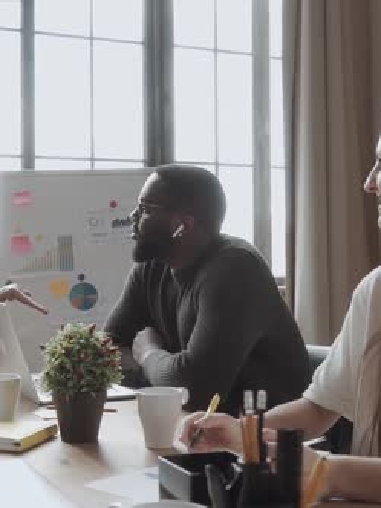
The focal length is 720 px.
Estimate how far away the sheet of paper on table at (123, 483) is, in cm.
101.3
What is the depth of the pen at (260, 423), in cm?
77.7
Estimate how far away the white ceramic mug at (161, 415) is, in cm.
122.8
